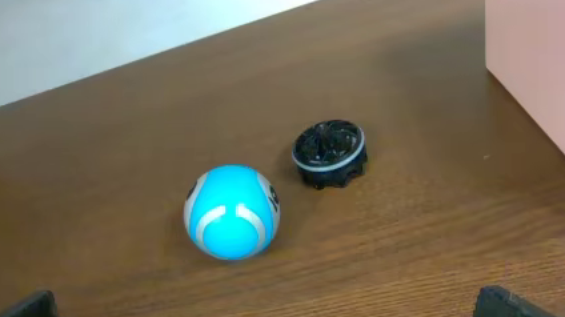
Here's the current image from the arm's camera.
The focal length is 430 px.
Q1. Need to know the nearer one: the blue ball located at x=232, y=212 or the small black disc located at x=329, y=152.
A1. The blue ball.

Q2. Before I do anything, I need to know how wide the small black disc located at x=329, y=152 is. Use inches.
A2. 2 inches.

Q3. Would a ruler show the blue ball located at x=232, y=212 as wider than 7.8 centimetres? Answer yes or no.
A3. No.

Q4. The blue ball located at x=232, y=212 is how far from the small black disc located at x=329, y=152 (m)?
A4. 0.09 metres.

